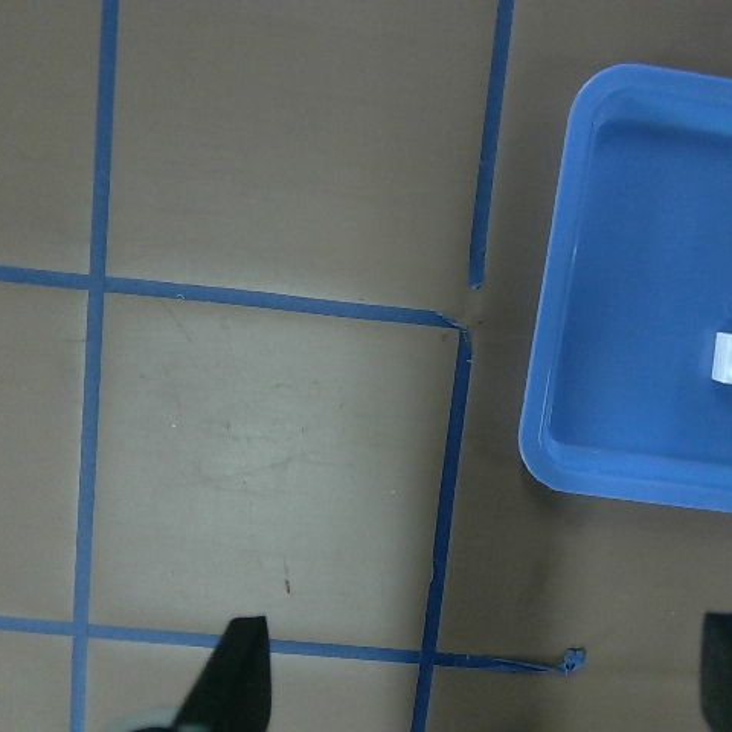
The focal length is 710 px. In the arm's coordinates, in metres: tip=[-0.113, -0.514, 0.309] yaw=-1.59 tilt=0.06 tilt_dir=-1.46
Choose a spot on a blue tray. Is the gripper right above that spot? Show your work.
Blue tray: at (723, 205)
Spot straight below the gripper: (429, 404)
Gap right in the picture ≈ 0.197 m
Gap up in the picture ≈ 0.128 m
Picture right, in the arm's axes = (cos(yaw), sin(yaw)) = (cos(-1.59), sin(-1.59)) = (-0.019, -1.000)
Picture up, in the arm's axes = (-sin(yaw), cos(yaw)) = (1.000, -0.019)
Move = gap right × picture right + gap up × picture up = 0.197 × (-0.019, -1.000) + 0.128 × (1.000, -0.019) = (0.124, -0.199) m
Goal = tip + move = (-0.113, -0.514) + (0.124, -0.199) = (0.011, -0.713) m
Distance to move = √(0.124² + (-0.199)²) = 0.234 m
Lined up (within 0.02 m)? 0.234 ≥ 0.02, so no
